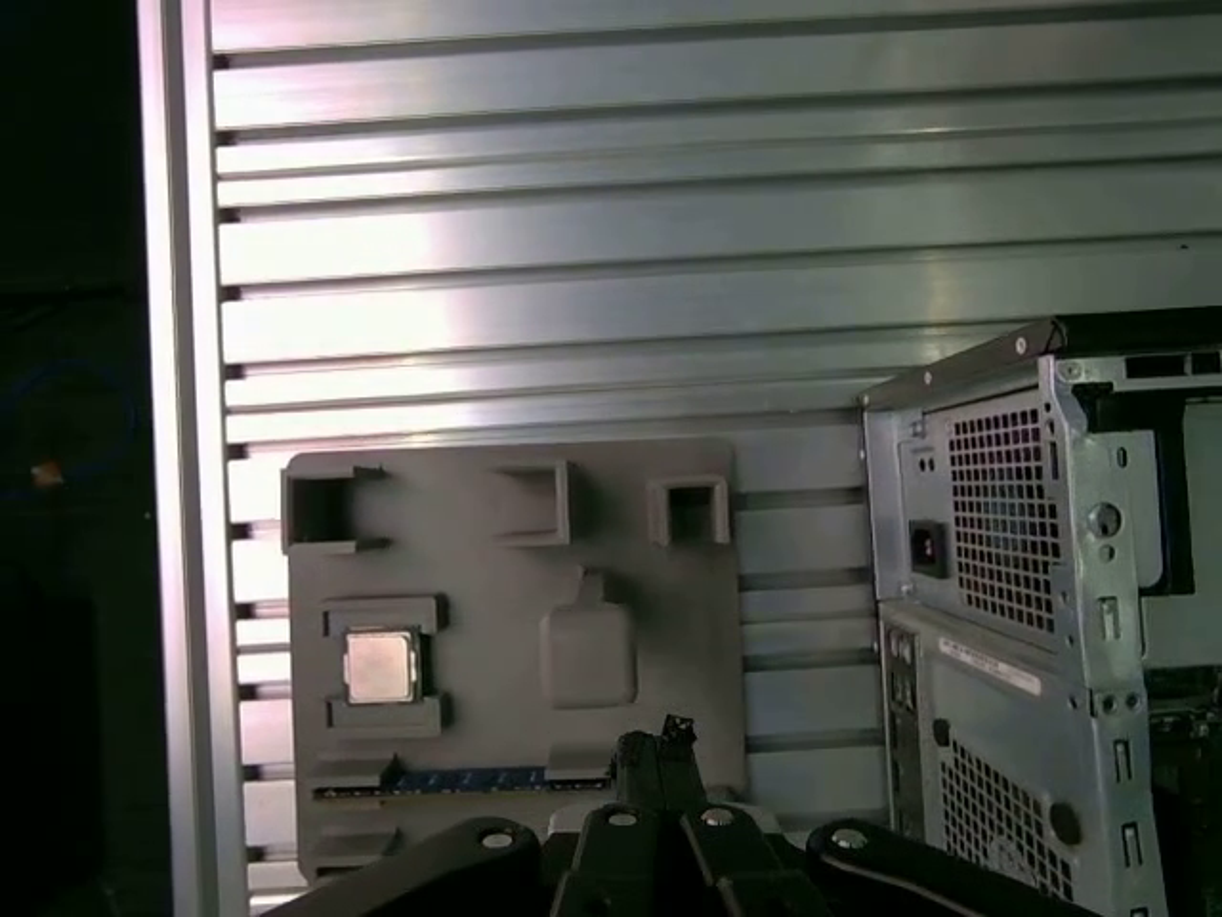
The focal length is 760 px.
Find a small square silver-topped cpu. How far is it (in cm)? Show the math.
Location: (379, 658)
Endpoints: (344, 667), (419, 667)
Span in pixels = 419 - 344 = 75 px
True span: about 3.5 cm
Distance from the camera = focal length * true span / span in pixels = 760 * 3.5 / 75 = 35.5 cm
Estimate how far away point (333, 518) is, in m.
0.366
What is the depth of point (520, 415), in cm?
38.0
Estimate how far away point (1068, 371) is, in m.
0.209
